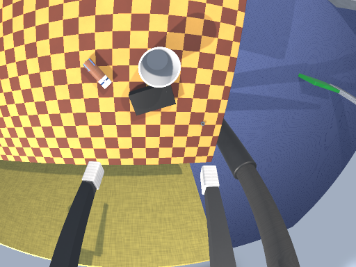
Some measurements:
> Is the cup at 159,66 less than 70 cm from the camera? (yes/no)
Yes
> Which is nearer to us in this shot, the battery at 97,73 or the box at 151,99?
The battery
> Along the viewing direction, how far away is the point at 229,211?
Approx. 236.9 cm
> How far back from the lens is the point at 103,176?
Approx. 69.7 cm
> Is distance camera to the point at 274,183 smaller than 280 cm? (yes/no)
Yes
